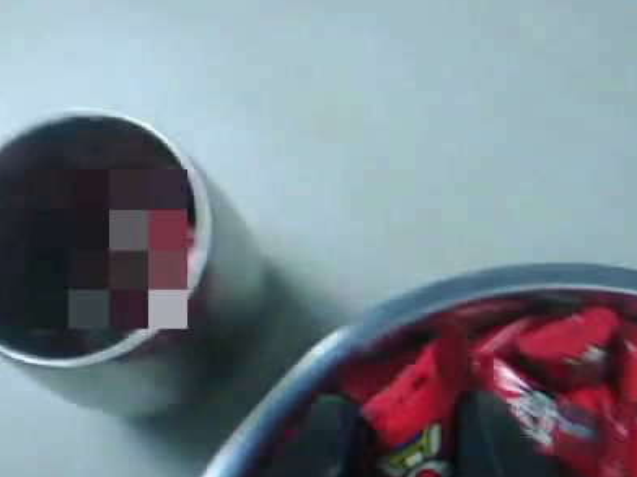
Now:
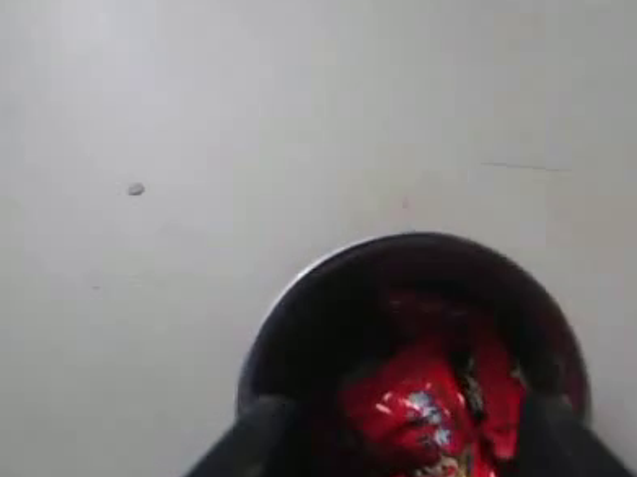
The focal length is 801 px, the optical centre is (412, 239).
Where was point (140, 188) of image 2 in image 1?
out of view
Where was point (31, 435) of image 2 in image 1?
out of view
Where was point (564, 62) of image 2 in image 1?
[237, 12]
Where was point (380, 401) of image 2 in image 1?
moved
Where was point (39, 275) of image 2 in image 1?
out of view
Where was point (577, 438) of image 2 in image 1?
on the gripper
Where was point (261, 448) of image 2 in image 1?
on the gripper
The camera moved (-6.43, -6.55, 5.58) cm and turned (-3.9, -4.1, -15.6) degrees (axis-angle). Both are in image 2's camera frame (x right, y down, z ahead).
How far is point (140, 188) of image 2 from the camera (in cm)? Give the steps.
Same point in image 1: out of view, so can't triangulate
Estimated depth ≈ 24.1 cm
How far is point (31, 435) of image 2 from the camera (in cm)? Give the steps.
Same point in image 1: out of view, so can't triangulate
Estimated depth ≈ 22.1 cm
